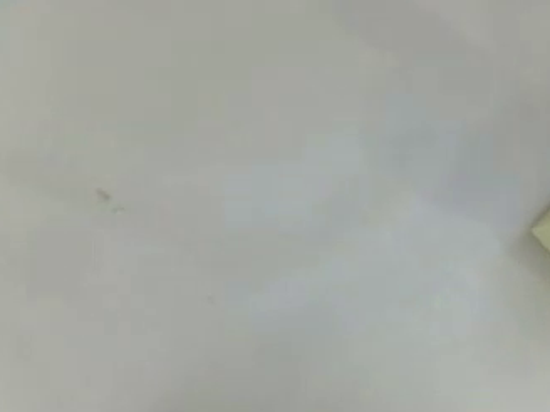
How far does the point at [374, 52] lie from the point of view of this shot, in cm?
38.1
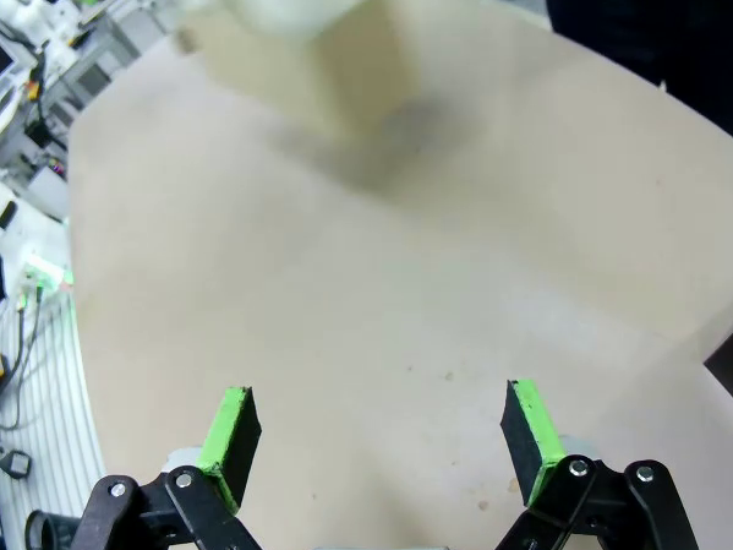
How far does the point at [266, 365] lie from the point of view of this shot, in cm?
32.2
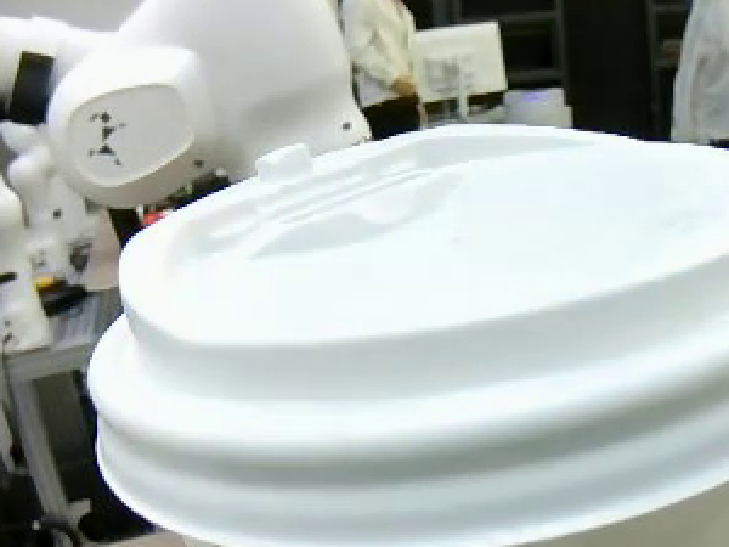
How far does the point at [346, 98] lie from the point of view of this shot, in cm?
51.4
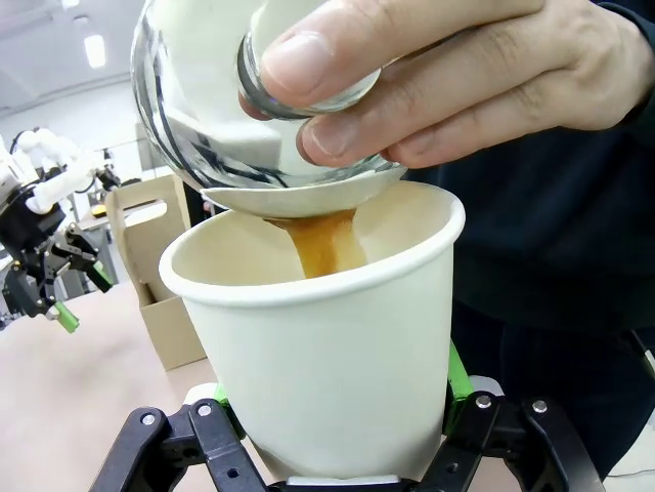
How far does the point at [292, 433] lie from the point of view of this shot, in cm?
8.4
